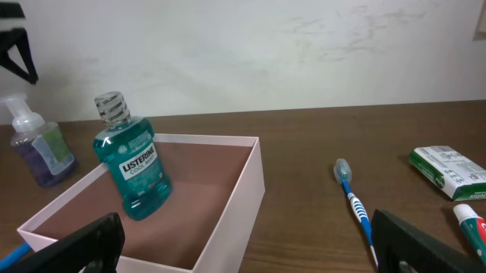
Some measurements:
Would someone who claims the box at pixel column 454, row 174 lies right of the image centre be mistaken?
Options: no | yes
no

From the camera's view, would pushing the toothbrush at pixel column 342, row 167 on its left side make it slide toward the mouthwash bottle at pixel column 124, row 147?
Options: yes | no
no

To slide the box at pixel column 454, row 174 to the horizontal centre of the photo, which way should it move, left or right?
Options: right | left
left

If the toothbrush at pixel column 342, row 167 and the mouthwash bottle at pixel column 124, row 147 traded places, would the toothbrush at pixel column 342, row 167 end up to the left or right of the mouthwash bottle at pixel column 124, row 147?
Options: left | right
left

